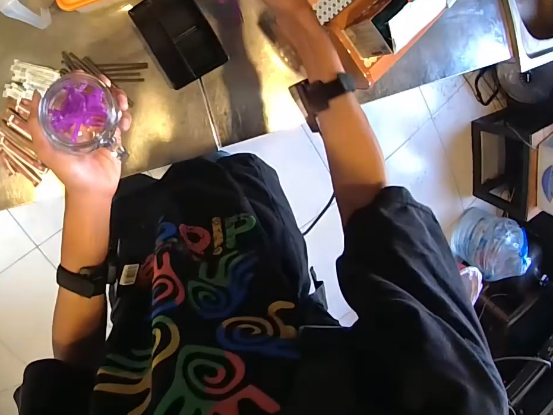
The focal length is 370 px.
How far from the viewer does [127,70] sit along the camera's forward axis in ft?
1.737

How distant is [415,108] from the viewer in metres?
1.575

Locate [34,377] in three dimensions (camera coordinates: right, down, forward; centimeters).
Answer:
(-23.6, 19.7, 29.9)

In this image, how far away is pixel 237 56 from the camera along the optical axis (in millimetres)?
572

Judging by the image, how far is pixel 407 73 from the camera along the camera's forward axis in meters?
0.678

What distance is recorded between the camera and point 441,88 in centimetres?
159.7

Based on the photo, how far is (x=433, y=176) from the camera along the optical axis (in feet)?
5.673

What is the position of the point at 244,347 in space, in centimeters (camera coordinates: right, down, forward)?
(-1.9, 11.5, 28.8)

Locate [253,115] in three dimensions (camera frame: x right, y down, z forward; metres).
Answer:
(-0.037, -0.155, 0.609)

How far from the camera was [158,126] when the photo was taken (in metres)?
0.572

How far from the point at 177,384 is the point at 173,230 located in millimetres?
223

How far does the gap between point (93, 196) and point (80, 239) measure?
0.049 meters

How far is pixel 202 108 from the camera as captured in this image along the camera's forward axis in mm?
579

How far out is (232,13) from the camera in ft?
1.825
